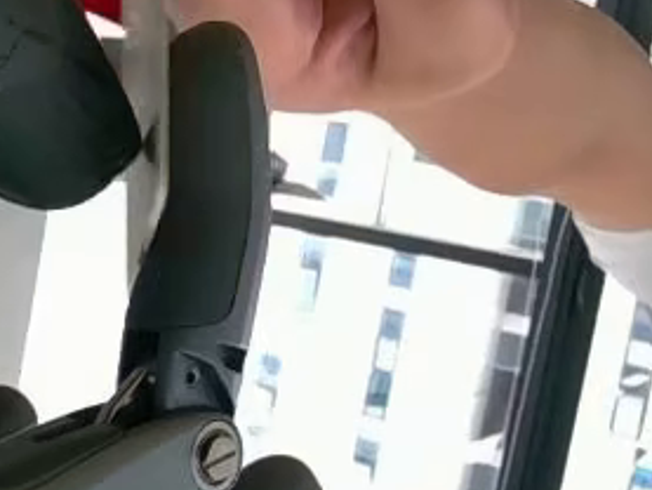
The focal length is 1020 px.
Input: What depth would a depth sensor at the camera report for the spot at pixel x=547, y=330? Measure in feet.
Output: Approximately 12.3 ft.
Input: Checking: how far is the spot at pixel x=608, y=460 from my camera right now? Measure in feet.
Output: Approximately 12.5 ft.
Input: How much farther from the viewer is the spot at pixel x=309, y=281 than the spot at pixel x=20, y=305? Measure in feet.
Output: Approximately 3.0 ft.
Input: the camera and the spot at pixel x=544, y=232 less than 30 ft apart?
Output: Yes.
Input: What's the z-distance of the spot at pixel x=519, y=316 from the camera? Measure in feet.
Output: Approximately 12.9 ft.
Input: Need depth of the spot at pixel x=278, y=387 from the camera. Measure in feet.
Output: Approximately 14.1 ft.
